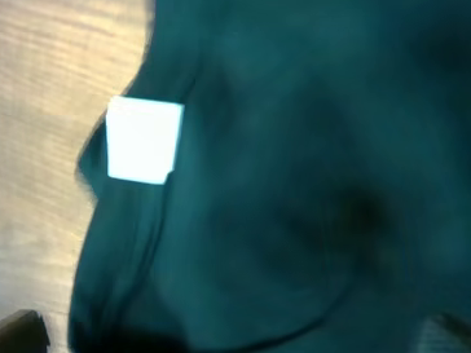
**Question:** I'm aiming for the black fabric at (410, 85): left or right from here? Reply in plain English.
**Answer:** To grasp the black fabric at (410, 85), the jaws have to slide right.

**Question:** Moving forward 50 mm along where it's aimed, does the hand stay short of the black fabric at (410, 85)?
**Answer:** Yes

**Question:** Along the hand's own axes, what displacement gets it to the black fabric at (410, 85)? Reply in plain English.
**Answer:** The TCP reaches the black fabric at (410, 85) after a tool-frame translation of 72 mm right, 35 mm up and 100 mm forward.

